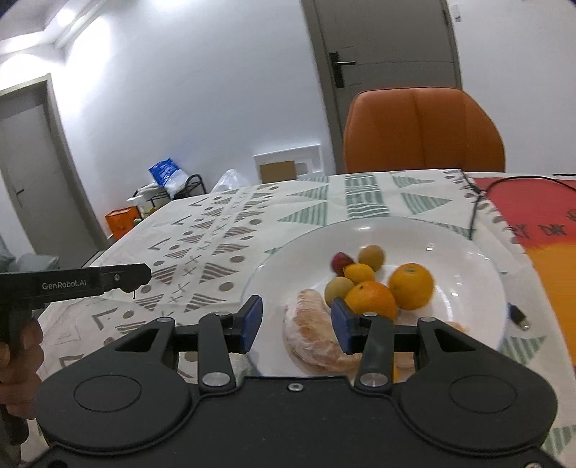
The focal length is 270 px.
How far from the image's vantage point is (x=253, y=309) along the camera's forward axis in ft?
0.35

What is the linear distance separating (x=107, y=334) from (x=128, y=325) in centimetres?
3.4

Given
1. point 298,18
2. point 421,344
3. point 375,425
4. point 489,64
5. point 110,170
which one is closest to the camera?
point 375,425

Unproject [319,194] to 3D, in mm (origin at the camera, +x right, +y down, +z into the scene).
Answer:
(40, -71, 438)

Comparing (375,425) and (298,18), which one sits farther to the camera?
(298,18)

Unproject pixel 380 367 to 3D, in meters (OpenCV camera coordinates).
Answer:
(0.022, 0.033, 0.061)

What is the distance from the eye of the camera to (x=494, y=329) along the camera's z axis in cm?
13.0

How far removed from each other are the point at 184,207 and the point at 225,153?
1.37 m

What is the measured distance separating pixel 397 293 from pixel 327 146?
158.1cm

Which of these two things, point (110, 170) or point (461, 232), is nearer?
point (461, 232)

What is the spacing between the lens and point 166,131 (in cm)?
178.2

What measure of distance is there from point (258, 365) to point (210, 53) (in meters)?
1.91

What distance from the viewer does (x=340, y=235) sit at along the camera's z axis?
0.27 meters

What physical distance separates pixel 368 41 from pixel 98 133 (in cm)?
237.4

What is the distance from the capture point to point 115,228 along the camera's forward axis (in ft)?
7.41

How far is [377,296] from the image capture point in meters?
0.18

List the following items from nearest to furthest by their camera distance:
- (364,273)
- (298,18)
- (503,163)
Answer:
(364,273) → (503,163) → (298,18)

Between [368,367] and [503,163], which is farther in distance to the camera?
[503,163]

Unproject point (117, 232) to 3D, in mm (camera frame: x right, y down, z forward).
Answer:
(-1810, -50, 2291)

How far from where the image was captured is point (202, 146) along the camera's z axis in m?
1.80

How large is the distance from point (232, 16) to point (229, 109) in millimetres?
676

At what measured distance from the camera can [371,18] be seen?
1.14 metres

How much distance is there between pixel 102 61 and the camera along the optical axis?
1.49 meters
